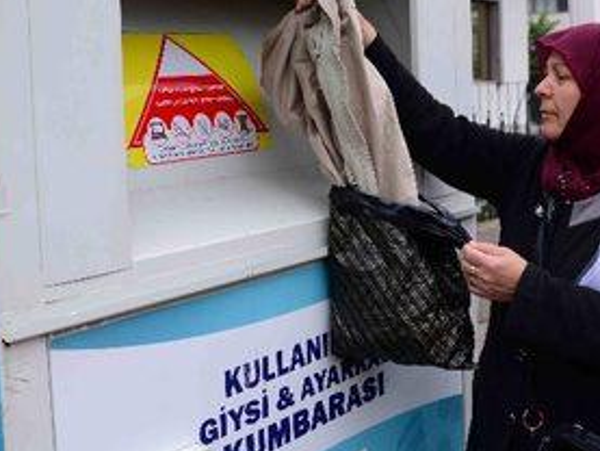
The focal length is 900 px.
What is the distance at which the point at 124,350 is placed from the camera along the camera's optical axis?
1.64 m

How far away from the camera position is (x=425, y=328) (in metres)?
2.07

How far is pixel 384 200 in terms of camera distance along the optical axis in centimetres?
206

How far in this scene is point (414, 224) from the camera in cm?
202

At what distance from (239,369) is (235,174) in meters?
0.55

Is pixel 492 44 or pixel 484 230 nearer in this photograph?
pixel 484 230

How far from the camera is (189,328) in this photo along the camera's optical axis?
1.76 m

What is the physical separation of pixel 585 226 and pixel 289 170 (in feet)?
2.63

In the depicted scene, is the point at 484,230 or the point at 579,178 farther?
the point at 484,230

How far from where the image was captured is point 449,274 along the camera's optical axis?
2091mm

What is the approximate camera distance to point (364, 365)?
87.5 inches

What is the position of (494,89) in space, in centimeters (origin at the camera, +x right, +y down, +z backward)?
(313, -216, -1409)

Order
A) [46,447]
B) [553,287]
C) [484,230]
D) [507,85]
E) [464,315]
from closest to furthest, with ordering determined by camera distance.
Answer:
[46,447]
[553,287]
[464,315]
[484,230]
[507,85]

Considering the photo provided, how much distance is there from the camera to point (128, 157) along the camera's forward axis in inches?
78.3

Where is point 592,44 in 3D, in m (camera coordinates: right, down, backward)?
(0.64, -0.39, -1.90)

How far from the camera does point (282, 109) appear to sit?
216 cm

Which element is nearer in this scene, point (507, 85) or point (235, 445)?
point (235, 445)

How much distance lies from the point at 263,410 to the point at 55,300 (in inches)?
23.6

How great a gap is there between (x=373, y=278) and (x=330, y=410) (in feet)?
1.11

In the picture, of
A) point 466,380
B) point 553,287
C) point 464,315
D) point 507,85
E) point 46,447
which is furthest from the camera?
point 507,85

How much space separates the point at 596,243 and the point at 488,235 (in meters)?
6.97

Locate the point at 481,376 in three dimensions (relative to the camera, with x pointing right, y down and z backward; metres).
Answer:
(0.44, 0.36, -2.17)

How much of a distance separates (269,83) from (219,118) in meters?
0.15
